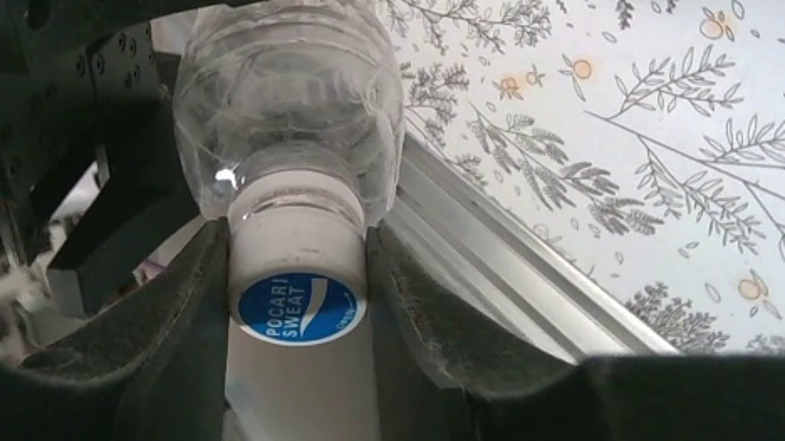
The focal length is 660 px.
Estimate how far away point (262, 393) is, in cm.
70.5
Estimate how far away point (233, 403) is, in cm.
79.4
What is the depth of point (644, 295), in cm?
28.5
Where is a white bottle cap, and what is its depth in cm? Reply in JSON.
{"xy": [299, 218], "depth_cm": 13.6}
